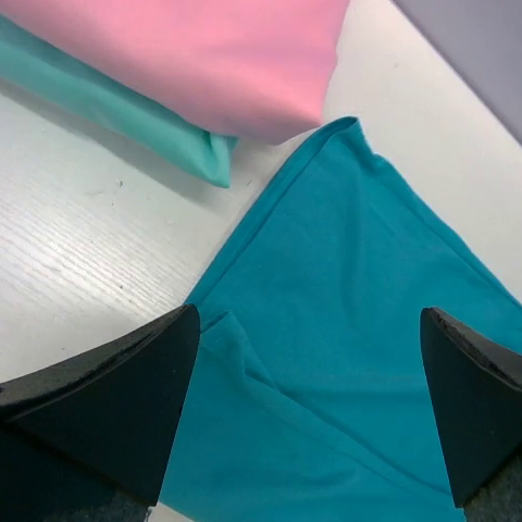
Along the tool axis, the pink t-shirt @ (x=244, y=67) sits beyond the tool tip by 0.149 m.
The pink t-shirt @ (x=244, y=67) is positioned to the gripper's left.
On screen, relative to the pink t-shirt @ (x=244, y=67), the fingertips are lower.
